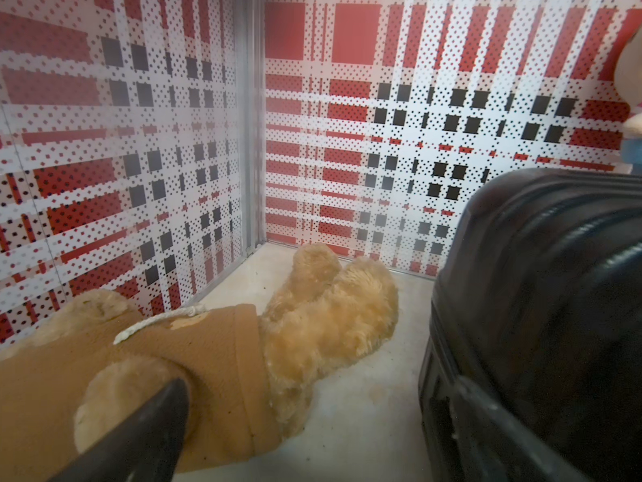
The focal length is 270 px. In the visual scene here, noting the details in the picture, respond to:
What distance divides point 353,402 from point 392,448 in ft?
0.154

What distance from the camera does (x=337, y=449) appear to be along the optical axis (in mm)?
228

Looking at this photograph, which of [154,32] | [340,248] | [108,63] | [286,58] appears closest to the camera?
[108,63]

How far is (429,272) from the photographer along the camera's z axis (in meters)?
0.537

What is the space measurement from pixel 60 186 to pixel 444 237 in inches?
21.19

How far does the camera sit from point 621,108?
368mm

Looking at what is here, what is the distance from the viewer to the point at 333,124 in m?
0.482

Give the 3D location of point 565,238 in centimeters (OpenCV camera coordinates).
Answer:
(11.0, -0.1, 12.5)

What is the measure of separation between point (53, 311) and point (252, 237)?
13.61 inches

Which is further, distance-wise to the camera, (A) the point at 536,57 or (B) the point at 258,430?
(A) the point at 536,57

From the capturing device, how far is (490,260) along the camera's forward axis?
0.166 meters

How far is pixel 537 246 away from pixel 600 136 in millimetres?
407

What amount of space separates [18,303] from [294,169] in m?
0.411

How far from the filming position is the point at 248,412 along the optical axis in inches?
7.09

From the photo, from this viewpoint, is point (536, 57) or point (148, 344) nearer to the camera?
point (148, 344)

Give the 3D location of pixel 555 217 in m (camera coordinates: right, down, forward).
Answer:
(0.115, -0.011, 0.135)

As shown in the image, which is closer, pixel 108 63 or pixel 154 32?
pixel 108 63

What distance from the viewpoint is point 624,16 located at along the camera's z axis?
33.4 centimetres

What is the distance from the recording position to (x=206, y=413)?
16.8cm

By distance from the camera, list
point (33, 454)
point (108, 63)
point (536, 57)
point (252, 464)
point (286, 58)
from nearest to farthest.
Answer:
1. point (33, 454)
2. point (252, 464)
3. point (108, 63)
4. point (536, 57)
5. point (286, 58)

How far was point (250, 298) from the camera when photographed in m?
0.403

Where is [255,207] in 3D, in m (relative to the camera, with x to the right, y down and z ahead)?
(-0.138, -0.066, 0.573)

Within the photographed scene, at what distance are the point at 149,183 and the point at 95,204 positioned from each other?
0.229 feet
